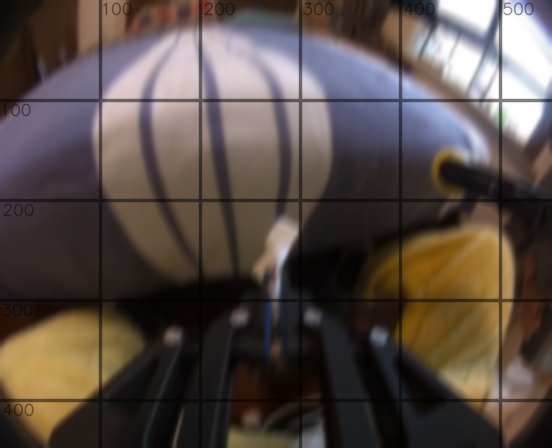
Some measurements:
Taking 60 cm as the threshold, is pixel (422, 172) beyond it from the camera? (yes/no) no
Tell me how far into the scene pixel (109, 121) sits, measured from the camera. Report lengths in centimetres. 11.1 cm
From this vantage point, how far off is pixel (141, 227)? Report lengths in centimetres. 16.3 cm
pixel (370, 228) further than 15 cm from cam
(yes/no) yes
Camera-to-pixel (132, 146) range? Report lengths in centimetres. 12.2 cm
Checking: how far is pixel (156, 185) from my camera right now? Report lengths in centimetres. 14.4 cm
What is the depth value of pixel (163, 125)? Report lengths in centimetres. 12.6 cm
